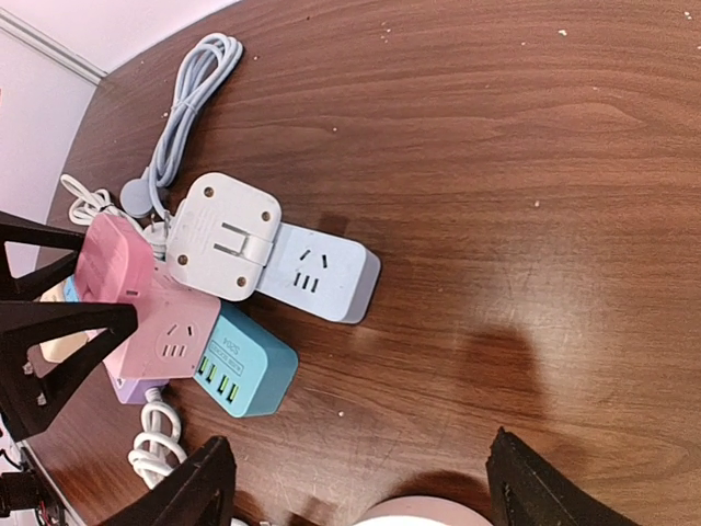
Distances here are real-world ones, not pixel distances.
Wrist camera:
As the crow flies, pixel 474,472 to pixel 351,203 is 176 millimetres.
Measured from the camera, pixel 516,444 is 80 millimetres away.
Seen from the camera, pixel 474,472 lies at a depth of 166 millimetres.
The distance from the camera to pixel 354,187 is 238 millimetres.
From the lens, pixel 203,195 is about 190 millimetres away.
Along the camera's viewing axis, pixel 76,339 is 234 millimetres out.
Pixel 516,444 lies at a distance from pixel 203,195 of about 184 millimetres.
